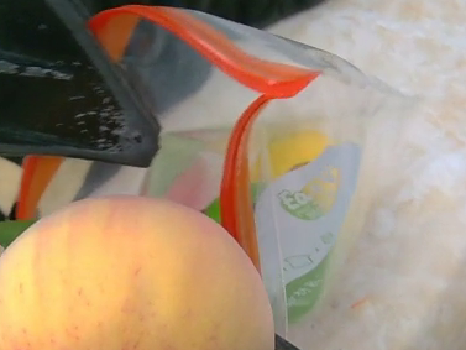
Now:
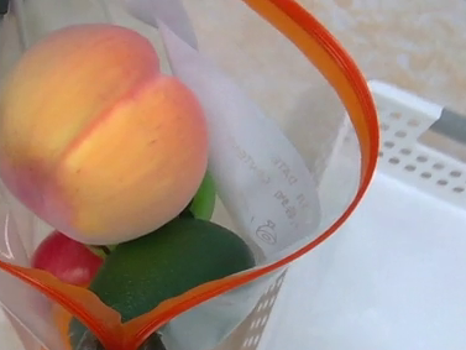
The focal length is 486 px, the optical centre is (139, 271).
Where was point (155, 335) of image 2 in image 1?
moved
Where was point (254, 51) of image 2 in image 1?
[449, 128]
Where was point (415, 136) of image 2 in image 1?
out of view
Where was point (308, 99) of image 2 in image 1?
out of view
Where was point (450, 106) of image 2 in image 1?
out of view
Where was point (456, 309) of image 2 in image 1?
out of view
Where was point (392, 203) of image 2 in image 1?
out of view
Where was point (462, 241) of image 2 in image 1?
out of view
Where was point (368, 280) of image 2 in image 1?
out of view
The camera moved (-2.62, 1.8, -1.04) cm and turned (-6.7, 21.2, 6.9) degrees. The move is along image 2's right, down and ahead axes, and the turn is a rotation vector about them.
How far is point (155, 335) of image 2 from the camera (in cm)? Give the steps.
Same point in image 1: it moved, so can't triangulate
Estimated depth ≈ 13.4 cm
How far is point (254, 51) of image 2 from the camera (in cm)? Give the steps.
Same point in image 1: (449, 128)
Lens distortion: too large to triangulate
Estimated depth ≈ 44.4 cm
